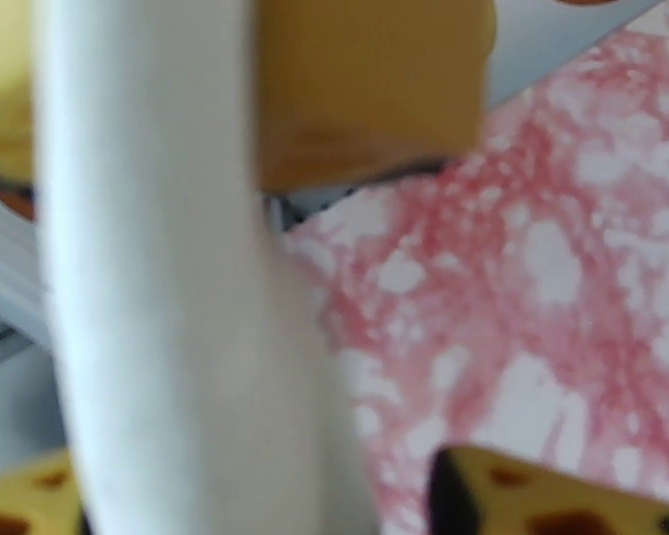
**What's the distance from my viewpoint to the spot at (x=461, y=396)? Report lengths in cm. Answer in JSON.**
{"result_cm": 45.8}

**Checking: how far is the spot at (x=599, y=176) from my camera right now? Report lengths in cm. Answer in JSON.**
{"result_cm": 50.7}

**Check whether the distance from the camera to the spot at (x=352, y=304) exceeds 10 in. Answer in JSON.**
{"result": true}

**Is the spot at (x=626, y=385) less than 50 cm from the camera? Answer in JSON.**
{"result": true}

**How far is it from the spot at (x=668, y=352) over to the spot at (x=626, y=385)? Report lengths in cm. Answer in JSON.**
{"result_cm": 3.3}

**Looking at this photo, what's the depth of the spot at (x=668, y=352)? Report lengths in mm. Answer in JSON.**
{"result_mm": 384}

